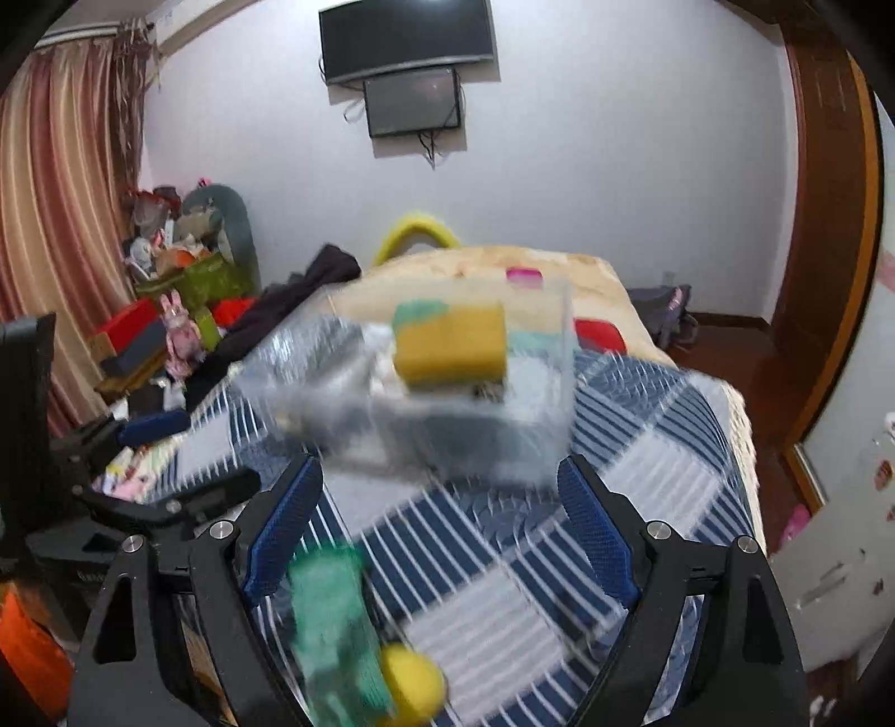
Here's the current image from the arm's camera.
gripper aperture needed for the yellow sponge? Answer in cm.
6.6 cm
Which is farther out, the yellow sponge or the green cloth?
The yellow sponge
